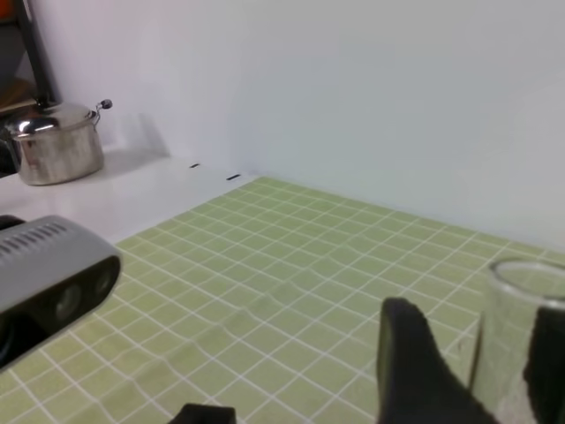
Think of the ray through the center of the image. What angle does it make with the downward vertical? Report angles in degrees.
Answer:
67°
